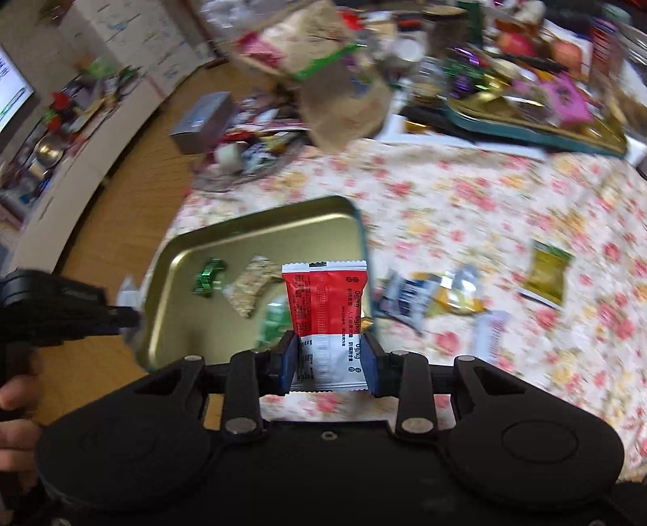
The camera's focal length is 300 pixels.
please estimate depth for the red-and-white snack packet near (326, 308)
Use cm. ~14.4 centimetres.
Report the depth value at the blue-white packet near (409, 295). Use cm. ~27.6 centimetres.
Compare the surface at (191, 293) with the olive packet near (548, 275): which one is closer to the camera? The olive packet near (548, 275).
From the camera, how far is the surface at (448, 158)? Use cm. ~35.5 centimetres.
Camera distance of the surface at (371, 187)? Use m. ~0.384 metres.
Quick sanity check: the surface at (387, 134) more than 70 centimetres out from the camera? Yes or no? No.
